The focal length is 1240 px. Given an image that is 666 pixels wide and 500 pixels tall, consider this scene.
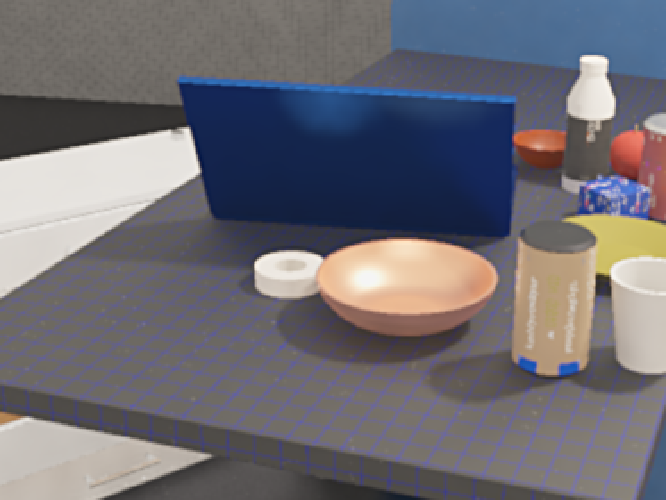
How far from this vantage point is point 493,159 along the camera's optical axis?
1.242 metres

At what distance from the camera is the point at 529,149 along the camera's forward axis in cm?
152.5

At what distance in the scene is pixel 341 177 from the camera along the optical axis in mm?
1300

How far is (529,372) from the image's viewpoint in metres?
1.052

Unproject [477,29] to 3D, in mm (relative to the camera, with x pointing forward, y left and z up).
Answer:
(2063, -241, 371)

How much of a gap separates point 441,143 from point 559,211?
0.791 ft

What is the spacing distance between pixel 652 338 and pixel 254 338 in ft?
1.150

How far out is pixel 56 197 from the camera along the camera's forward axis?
2.227m

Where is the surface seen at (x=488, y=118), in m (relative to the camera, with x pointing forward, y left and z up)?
(1.196, -0.150, 0.128)

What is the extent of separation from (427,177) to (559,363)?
311 mm

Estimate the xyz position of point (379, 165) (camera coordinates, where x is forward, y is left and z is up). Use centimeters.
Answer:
(127.5, -4.7, 8.7)

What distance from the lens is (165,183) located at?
229.6 cm

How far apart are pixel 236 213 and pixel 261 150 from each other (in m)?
0.112

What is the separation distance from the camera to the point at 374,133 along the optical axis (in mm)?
1238

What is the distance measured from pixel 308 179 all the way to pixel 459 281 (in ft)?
0.716

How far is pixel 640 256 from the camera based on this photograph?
4.197 ft

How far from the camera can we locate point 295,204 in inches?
53.03
